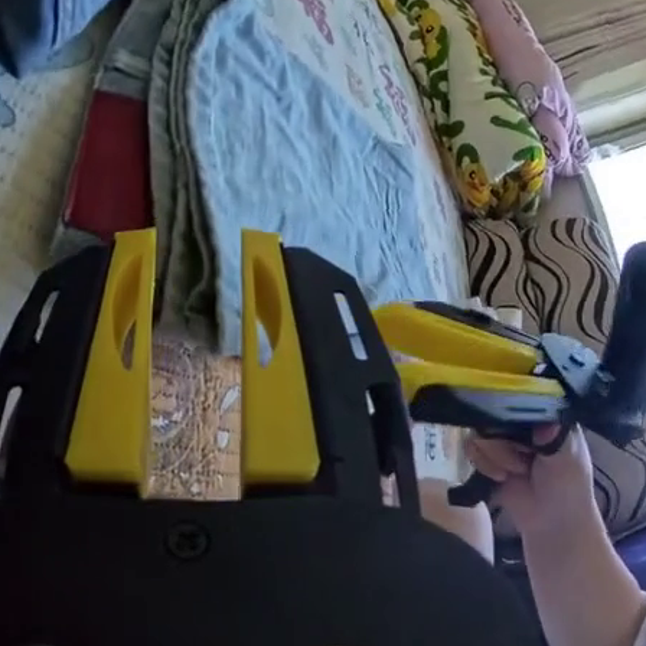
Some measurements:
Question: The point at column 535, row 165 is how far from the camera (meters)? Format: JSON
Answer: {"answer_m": 1.221}

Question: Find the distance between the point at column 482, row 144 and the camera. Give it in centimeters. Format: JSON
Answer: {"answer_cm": 120.6}

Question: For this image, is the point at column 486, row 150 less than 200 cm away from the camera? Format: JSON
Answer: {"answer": true}

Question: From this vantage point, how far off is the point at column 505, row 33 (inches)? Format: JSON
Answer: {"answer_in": 48.8}

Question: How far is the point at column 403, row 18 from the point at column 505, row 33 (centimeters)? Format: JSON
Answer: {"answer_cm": 44.1}

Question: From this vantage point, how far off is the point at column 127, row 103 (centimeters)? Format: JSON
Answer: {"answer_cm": 18.0}

